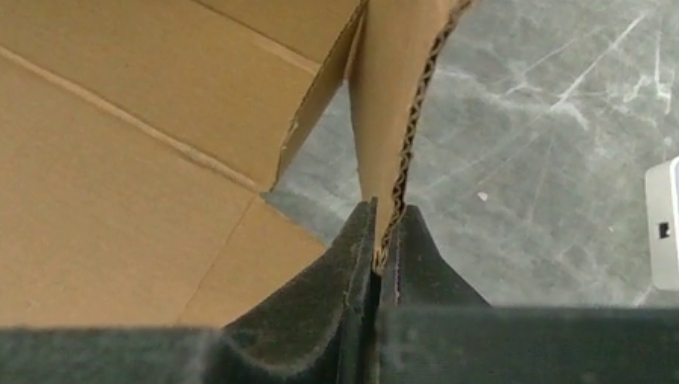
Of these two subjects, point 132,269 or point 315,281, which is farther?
point 132,269

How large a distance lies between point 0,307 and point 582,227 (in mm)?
260

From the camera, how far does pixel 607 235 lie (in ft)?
1.10

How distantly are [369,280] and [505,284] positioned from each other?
0.760 ft

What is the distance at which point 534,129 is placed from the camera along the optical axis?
0.34m

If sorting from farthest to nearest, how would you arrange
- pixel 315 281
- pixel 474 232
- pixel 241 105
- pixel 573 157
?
pixel 573 157 → pixel 474 232 → pixel 241 105 → pixel 315 281

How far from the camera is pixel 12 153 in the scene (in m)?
0.26

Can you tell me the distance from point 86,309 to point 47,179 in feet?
0.17

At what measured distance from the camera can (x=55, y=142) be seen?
258mm

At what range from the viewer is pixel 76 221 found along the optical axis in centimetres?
24.8

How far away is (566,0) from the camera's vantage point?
366 millimetres

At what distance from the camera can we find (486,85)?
0.34 meters

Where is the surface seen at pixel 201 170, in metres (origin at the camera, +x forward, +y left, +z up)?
(0.257, 0.051, 0.009)

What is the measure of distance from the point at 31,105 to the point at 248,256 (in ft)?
0.34

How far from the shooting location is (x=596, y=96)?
13.97 inches

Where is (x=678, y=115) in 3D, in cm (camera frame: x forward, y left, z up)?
(36.6, -20.1, 4.5)

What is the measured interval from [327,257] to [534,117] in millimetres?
262

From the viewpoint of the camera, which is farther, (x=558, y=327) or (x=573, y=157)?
(x=573, y=157)

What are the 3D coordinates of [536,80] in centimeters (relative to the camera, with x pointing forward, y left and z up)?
(34.8, -10.8, 6.1)

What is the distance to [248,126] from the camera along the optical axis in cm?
26.4

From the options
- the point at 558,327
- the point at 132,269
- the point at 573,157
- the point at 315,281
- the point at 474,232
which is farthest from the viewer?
the point at 573,157

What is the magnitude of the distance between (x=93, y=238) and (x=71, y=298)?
22mm

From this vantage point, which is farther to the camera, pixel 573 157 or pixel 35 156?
pixel 573 157
